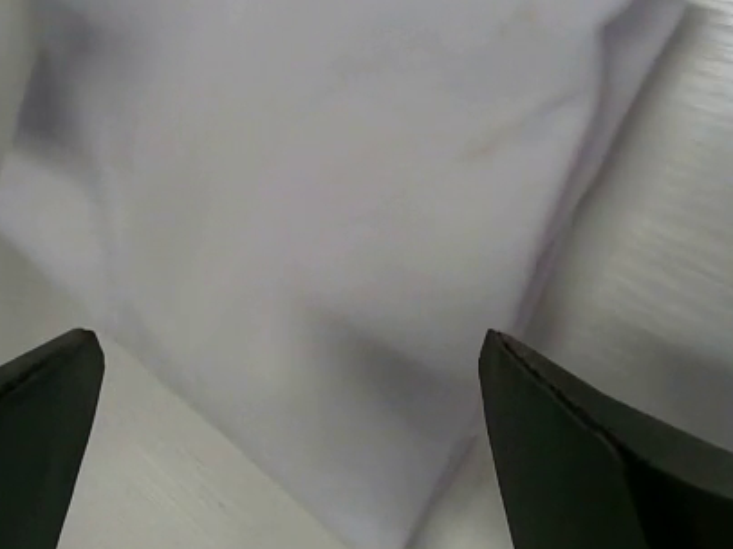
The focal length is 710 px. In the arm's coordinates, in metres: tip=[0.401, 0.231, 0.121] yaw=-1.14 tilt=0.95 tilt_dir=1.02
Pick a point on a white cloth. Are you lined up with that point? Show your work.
White cloth: pixel (333, 89)
Spot straight below the gripper: (495, 284)
Gap right in the picture: about -0.053 m
Gap up in the picture: about 0.064 m
Picture right, in the arm's axes = (cos(yaw), sin(yaw)) = (cos(-1.14), sin(-1.14)) = (0.418, -0.909)
Picture up, in the arm's axes = (-sin(yaw), cos(yaw)) = (0.909, 0.418)
Move = gap right * picture right + gap up * picture up = -0.053 * (0.418, -0.909) + 0.064 * (0.909, 0.418) = (0.036, 0.075) m
New position = tip + move = (0.401, 0.231) + (0.036, 0.075) = (0.437, 0.306) m
Distance to move = sqrt(0.036^2 + 0.075^2) = 0.083 m
Lined up (within 0.02 m)? 0.083 >= 0.02, so no
